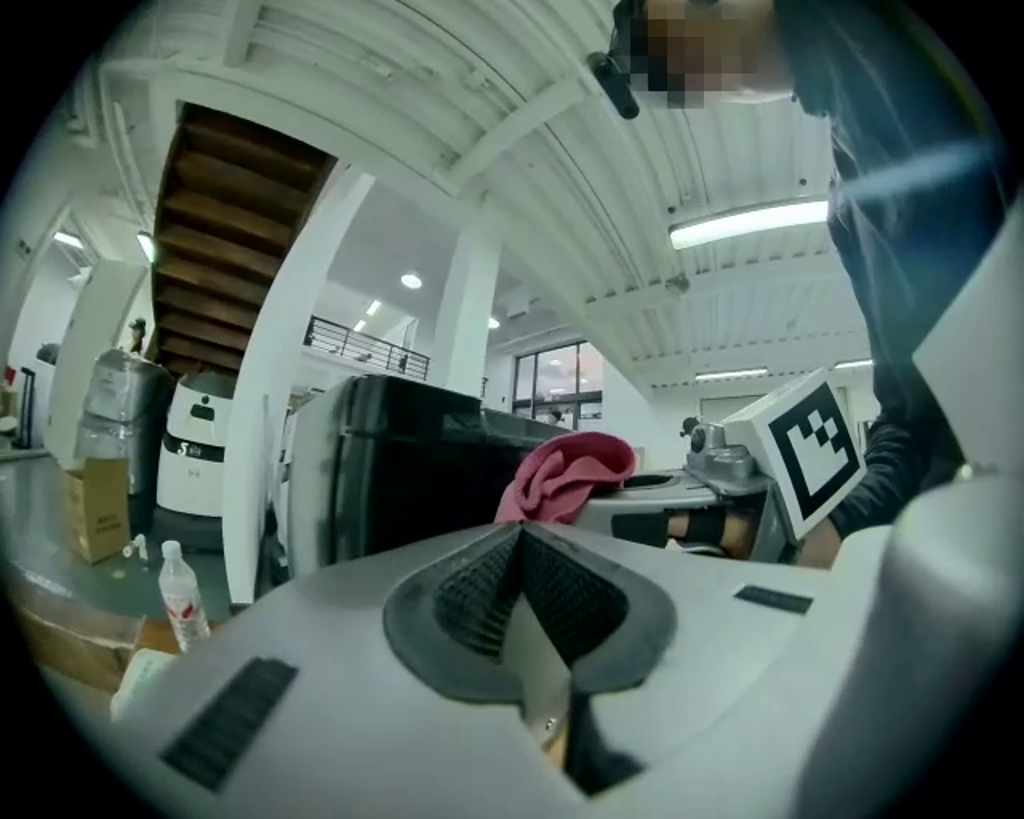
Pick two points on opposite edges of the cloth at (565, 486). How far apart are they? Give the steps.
Actual size ≈ 4.8 cm
Edges: (536, 447), (581, 509)
Size in pixels = √((581 − 536)² + (509 − 447)²) = 77 px
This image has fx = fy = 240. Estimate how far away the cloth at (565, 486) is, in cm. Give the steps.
Distance = focal length × actual size ÷ size in pixels = 240 × 4.8 ÷ 77 = 15.0 cm
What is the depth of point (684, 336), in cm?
300.1
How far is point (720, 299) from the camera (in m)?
2.130
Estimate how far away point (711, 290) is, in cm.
180.0
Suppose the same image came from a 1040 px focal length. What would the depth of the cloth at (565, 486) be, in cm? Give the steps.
Distance = focal length × actual size ÷ size in pixels = 1040 × 4.8 ÷ 77 = 64.8 cm
